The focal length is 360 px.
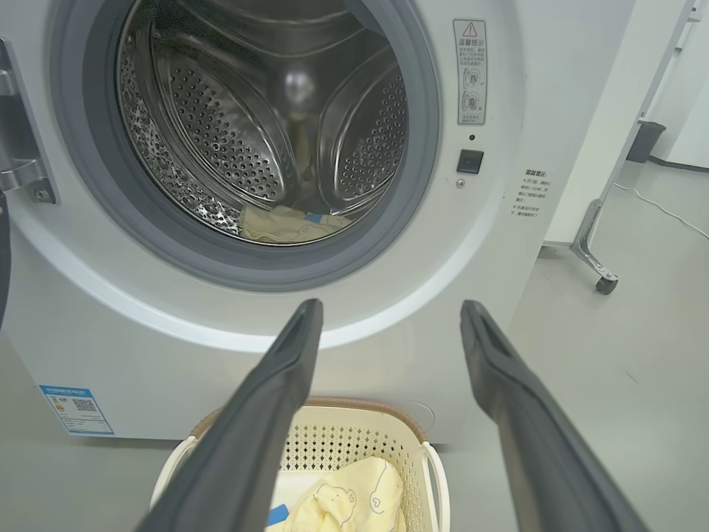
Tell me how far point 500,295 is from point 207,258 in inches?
12.90

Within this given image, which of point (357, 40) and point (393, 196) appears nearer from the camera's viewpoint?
point (393, 196)

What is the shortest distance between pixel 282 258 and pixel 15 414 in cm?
52.3

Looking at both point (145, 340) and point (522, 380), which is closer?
point (522, 380)

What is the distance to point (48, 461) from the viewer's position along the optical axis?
53.5cm

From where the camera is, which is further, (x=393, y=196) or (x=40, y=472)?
(x=40, y=472)

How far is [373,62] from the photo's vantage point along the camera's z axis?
60.6cm

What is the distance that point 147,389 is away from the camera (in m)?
0.485

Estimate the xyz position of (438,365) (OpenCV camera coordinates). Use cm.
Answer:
(10.9, 12.9, 46.8)

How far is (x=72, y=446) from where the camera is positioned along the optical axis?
557 mm

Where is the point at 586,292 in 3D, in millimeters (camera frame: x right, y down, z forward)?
(708, 83, 1051)

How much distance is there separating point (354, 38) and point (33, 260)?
0.524m

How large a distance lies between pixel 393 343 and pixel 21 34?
17.36 inches

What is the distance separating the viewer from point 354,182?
736 millimetres

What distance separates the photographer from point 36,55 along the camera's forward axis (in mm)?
292

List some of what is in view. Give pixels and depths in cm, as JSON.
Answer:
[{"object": "cream basket", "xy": [360, 437], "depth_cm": 50.7}, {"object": "white washing machine", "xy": [530, 111], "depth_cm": 29.5}]

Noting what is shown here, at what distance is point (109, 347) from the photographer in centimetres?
44.5

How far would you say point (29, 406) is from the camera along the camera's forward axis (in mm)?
597
